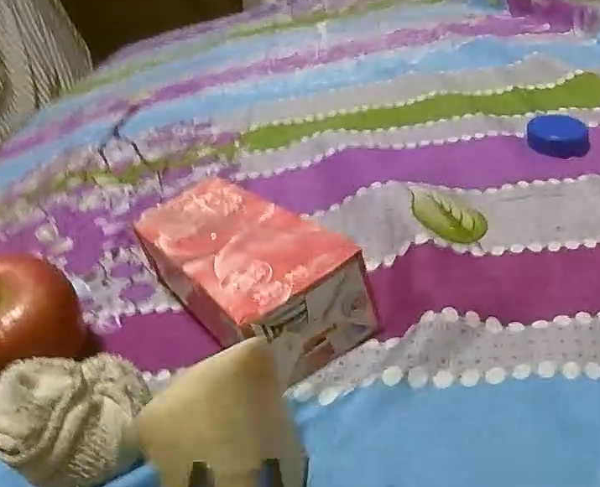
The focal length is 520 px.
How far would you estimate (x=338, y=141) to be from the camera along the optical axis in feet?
1.107

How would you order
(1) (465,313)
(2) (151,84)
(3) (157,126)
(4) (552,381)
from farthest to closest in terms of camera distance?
(2) (151,84) > (3) (157,126) > (1) (465,313) > (4) (552,381)

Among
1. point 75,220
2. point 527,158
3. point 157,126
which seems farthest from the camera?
point 157,126

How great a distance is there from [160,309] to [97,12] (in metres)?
2.471

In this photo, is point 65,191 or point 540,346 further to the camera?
point 65,191

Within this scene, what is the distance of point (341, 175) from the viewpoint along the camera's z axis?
0.294 meters

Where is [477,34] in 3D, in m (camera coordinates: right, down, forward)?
(0.184, -0.220, 0.481)

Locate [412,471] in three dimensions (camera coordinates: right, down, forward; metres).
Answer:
(0.033, 0.062, 0.132)

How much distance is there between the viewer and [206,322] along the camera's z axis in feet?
0.667

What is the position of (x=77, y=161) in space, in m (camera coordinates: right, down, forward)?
(-0.210, -0.086, 0.464)

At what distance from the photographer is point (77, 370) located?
0.475 ft

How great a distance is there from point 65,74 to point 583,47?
1.883m

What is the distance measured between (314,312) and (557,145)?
184 millimetres

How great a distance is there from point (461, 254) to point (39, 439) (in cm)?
17.1

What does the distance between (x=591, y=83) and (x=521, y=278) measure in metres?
0.239

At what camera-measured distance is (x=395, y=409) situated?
5.98 inches

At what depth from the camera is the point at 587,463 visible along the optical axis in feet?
0.390

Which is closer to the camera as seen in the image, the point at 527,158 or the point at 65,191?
the point at 527,158

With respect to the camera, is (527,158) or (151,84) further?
(151,84)

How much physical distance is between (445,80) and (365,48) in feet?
0.529

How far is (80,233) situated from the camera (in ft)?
1.064

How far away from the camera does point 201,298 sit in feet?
0.626

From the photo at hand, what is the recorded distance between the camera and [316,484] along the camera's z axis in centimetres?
13.5
